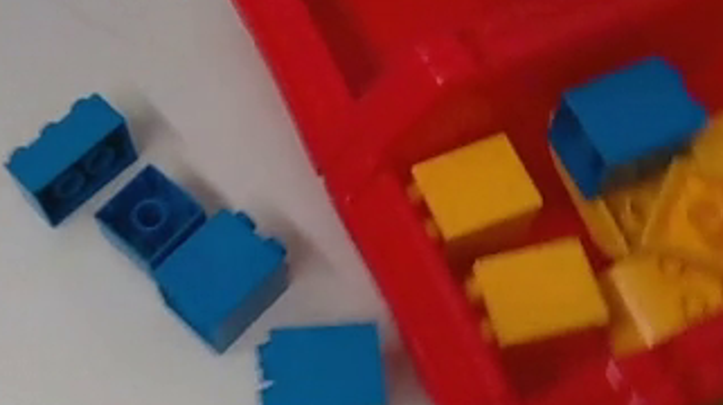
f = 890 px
Q1. Moving rightward in the image from the yellow lego at <537, 291>, is the gripper heading toward or away from the orange-yellow brick at <717, 223>?
A1. toward

Q2. In top-left-origin pixel coordinates, is the y of the orange-yellow brick at <717, 223> minus the y of the yellow lego at <537, 291> positive or negative?
A2. negative

Q3. To shove the yellow lego at <537, 291> toward the middle of the image, which side of it do you press on, left or right?
A3. right

